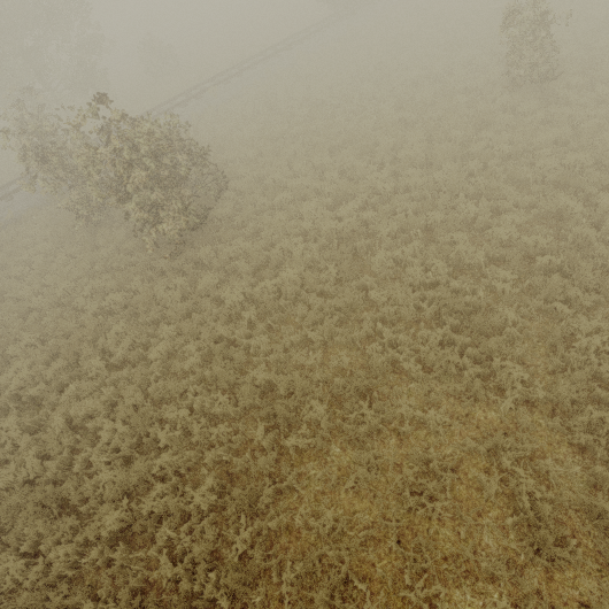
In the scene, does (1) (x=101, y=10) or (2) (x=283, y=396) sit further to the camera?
(1) (x=101, y=10)

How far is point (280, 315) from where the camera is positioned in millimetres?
9173

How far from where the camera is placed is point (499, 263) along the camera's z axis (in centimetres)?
877

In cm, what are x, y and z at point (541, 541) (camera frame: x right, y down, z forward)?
(323, 322, 525)

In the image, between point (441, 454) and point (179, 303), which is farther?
point (179, 303)

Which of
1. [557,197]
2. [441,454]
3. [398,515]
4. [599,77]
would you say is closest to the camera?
[398,515]

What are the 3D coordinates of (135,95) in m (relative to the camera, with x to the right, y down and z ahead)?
(-12.77, -15.73, 26.67)

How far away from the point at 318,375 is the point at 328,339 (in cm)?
118

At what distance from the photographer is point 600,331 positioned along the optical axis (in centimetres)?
713

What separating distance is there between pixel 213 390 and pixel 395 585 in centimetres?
465

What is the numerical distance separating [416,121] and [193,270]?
10.2 metres

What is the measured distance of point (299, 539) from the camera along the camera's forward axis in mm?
6204

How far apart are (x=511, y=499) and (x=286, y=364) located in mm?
4696

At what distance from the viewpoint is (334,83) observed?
60.2ft

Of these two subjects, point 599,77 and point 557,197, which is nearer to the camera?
point 557,197

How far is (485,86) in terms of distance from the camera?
14.1 m

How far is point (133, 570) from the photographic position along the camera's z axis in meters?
6.43

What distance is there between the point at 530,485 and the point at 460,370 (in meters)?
2.32

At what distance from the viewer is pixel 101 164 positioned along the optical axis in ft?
31.8

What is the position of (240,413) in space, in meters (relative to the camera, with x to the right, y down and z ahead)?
(-1.35, 2.27, 7.89)

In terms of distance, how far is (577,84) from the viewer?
40.7 feet

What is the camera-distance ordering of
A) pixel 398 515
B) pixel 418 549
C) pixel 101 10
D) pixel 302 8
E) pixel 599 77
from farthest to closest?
pixel 101 10, pixel 302 8, pixel 599 77, pixel 398 515, pixel 418 549

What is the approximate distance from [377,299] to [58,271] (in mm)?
11307
